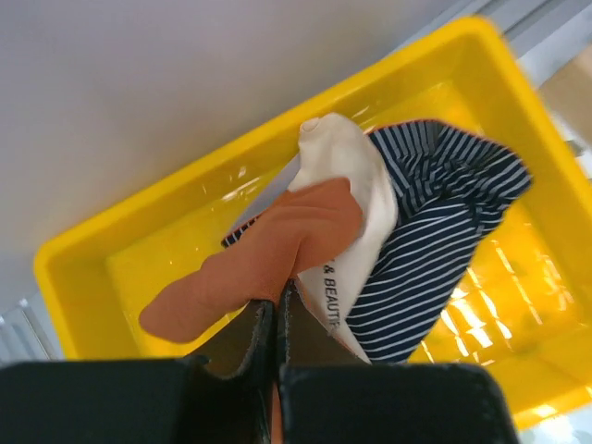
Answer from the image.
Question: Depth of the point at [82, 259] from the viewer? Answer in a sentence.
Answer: Looking through the camera, the point at [82, 259] is about 29.7 cm away.

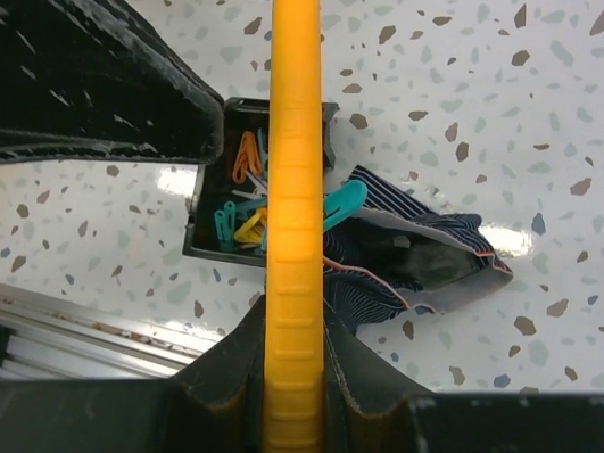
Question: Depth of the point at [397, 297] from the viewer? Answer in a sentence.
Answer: Looking through the camera, the point at [397, 297] is about 42.1 cm away.

